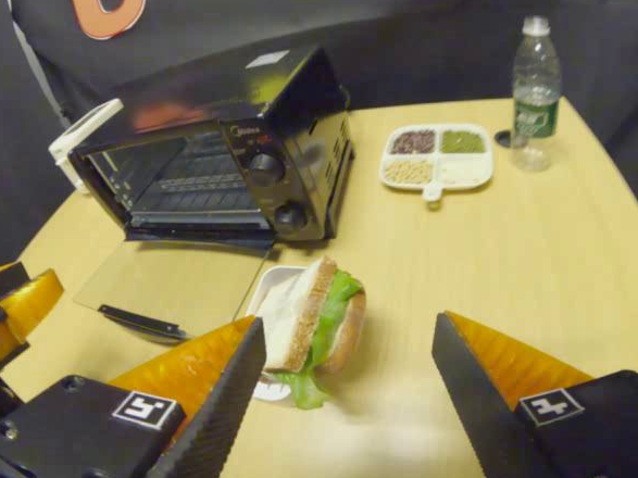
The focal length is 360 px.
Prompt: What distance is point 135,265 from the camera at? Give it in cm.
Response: 52.8cm

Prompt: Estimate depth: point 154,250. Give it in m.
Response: 0.542m

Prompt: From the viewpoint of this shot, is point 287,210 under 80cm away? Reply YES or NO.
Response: YES

